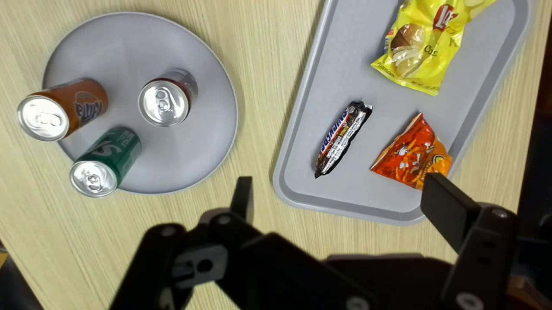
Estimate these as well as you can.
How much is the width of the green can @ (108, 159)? 5.6 cm
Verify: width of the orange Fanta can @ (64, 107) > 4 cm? yes
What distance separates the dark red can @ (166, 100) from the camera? 35.3 cm
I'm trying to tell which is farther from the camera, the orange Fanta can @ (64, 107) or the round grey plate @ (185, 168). the round grey plate
